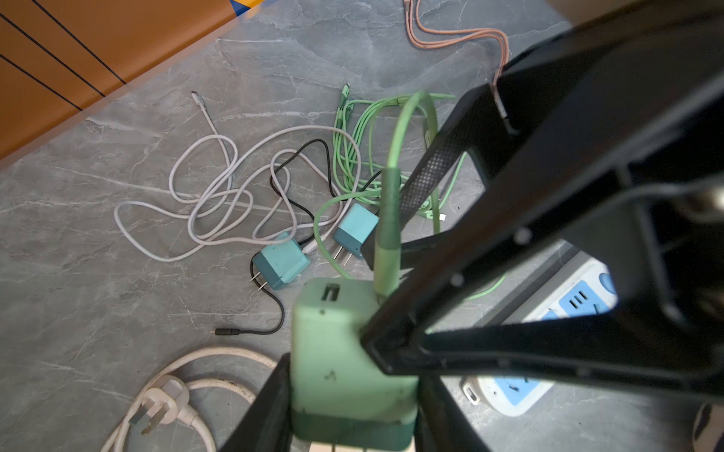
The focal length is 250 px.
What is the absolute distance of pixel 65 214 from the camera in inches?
12.51

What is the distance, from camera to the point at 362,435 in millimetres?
79

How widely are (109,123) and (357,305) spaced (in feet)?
1.515

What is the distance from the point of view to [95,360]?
271 mm

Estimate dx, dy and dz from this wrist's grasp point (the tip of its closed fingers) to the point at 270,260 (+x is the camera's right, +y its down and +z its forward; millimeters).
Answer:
(-83, -14, 166)

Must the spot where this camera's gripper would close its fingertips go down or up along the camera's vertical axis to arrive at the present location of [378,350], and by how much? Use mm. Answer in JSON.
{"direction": "up", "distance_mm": 18}

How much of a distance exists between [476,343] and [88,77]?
0.555 meters

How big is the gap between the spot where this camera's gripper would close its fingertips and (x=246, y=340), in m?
0.217

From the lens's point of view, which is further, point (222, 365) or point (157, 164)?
point (157, 164)

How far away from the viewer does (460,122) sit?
95 mm

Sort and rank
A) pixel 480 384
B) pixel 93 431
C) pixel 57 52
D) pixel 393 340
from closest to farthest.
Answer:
pixel 393 340, pixel 480 384, pixel 93 431, pixel 57 52

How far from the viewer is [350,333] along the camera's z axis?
0.240 ft

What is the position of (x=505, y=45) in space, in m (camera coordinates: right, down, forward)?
(0.198, -0.213, 0.328)

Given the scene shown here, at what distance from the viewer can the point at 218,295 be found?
282mm

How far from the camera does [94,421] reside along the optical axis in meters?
0.255

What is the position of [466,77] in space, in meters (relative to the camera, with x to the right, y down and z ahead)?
(0.153, -0.181, 0.340)

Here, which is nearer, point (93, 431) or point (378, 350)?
point (378, 350)

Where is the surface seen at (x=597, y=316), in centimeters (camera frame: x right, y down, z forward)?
(6.0, 2.2, 6.2)

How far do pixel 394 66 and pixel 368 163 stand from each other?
0.476ft

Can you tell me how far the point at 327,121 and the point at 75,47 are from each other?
0.345m

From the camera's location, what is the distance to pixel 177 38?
1.295ft

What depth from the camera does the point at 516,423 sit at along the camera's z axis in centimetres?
23.6

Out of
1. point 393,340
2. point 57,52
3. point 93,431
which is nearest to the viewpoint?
point 393,340

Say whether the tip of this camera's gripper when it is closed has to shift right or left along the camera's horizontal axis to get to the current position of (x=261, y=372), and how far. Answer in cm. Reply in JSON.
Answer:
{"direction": "left", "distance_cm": 9.3}

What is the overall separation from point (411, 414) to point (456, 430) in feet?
0.060

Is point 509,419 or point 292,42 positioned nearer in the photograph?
point 509,419

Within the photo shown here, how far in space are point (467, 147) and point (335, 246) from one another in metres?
0.209
